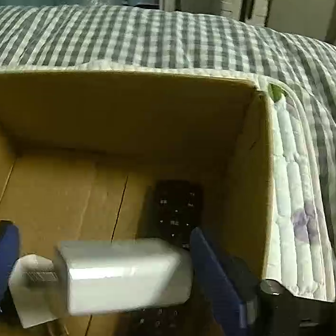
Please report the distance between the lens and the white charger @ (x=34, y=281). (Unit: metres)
The depth is 0.176 m.
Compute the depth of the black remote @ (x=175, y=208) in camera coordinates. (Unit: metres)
Close to 0.235 m.
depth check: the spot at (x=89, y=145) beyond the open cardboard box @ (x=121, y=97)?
yes
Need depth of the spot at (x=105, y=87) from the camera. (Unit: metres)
0.187 m.
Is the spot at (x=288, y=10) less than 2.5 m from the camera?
yes
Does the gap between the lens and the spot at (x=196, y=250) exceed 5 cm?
yes
